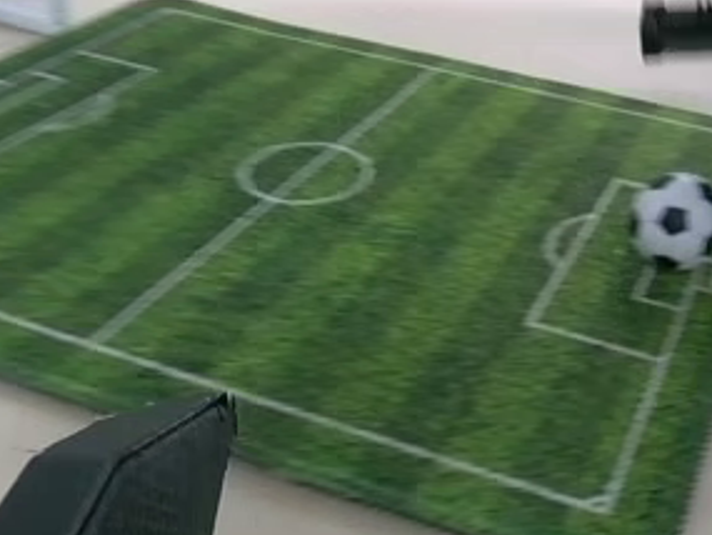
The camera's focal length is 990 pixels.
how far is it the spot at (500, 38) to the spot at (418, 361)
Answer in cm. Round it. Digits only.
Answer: 20
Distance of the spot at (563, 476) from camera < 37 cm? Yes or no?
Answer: yes
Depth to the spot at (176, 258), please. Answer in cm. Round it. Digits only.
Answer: 23
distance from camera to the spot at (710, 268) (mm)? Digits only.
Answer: 229
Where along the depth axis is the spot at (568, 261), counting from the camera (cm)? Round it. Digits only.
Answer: 23
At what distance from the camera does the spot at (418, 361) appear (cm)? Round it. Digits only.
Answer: 20
